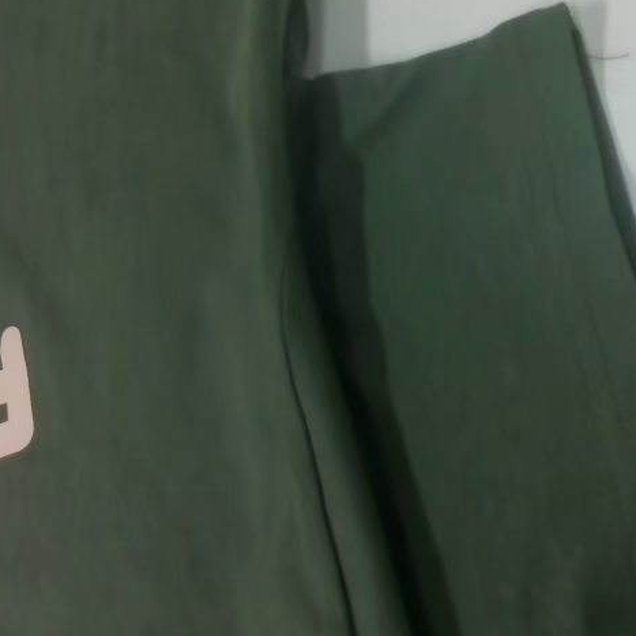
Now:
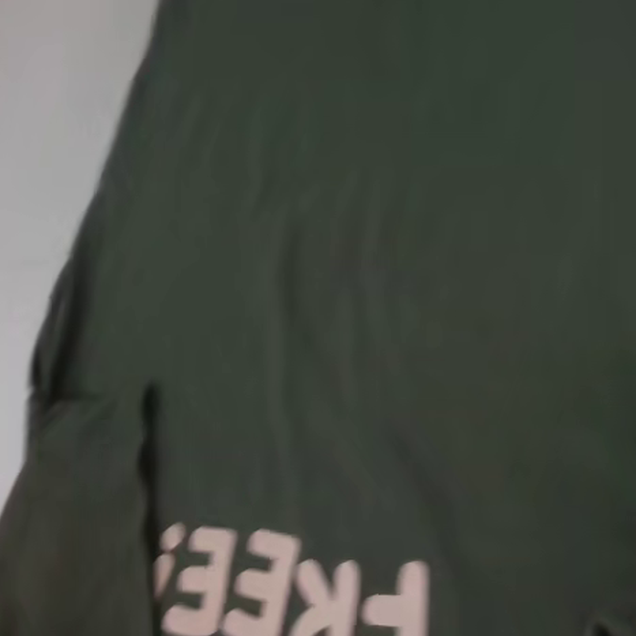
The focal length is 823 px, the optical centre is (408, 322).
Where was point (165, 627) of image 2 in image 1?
out of view
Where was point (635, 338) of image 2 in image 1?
out of view
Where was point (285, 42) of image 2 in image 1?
out of view
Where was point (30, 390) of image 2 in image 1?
out of view
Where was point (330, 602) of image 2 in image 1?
out of view
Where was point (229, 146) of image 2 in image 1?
out of view
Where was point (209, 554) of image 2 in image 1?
out of view
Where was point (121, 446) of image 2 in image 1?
out of view
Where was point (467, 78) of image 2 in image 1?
out of view
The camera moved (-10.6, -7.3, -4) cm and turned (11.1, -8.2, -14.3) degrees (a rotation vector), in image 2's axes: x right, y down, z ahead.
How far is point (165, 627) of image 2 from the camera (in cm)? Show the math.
In image 1: out of view, so can't triangulate
Depth ≈ 42.2 cm
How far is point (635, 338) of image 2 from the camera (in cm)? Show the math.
In image 1: out of view, so can't triangulate
Depth ≈ 35.0 cm
